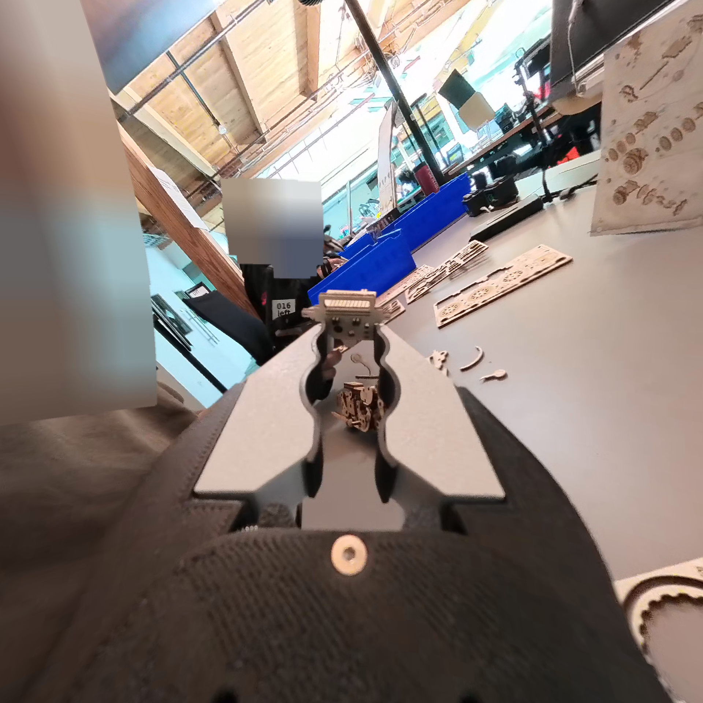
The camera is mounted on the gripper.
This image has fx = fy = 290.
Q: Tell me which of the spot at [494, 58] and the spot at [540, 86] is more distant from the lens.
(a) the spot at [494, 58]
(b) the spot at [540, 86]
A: (a)
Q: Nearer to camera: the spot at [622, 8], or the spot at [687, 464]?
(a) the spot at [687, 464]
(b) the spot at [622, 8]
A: (a)
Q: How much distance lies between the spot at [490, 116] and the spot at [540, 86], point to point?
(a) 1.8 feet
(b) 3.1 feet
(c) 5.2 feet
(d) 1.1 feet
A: (a)
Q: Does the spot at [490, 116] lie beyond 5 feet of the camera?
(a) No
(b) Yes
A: (b)
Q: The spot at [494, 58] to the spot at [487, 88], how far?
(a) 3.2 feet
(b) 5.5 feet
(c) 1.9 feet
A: (c)
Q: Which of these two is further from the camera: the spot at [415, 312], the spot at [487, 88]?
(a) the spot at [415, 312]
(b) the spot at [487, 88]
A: (b)
